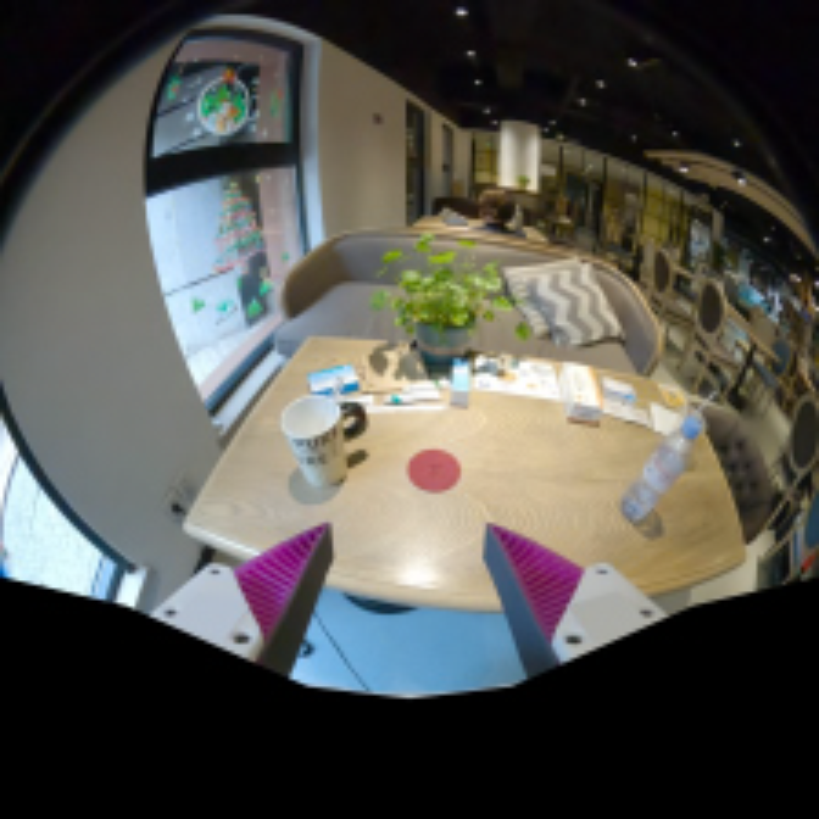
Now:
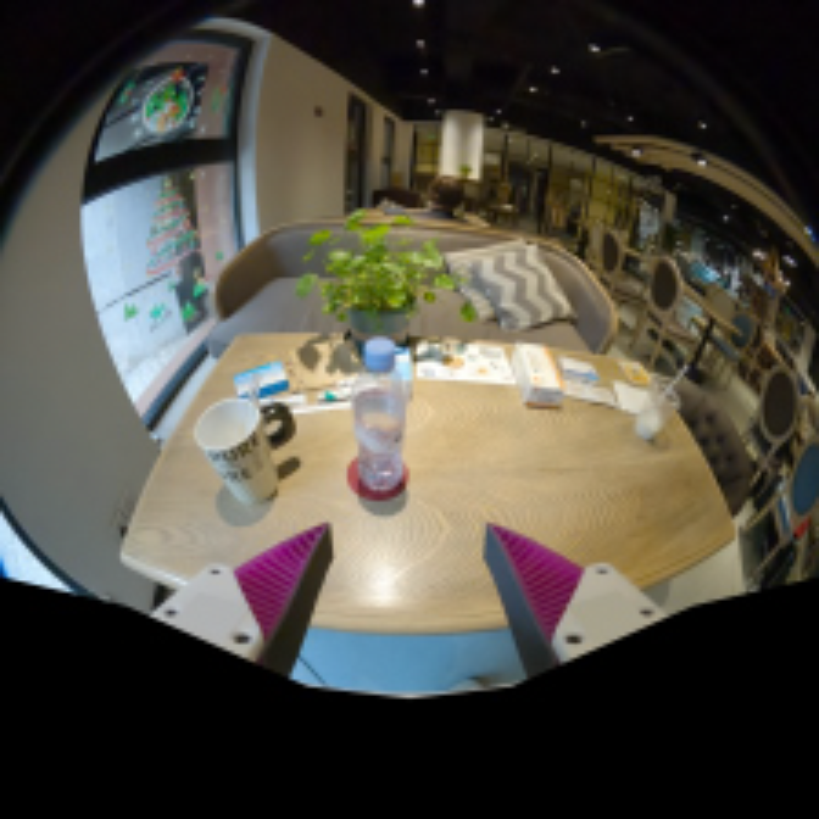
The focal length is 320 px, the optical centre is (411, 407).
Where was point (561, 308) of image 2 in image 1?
[611, 328]
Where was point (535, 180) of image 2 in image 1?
[591, 193]
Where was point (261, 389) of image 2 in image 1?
[337, 388]
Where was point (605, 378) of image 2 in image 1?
[642, 399]
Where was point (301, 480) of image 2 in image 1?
[367, 470]
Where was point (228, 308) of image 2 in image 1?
[295, 309]
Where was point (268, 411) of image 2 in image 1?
[346, 408]
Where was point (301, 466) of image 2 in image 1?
[368, 457]
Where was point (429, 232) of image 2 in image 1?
[488, 246]
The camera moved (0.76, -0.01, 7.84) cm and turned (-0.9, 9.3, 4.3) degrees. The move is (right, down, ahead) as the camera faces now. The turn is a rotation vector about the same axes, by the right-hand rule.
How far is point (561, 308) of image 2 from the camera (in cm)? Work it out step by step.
Match in image 1: (611, 328)
Lens distortion: too large to triangulate
Depth by eye ≈ 133.3 cm
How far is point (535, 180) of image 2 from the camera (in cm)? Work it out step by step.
Match in image 1: (591, 193)
Lens distortion: too large to triangulate
Depth by eye ≈ 455.4 cm
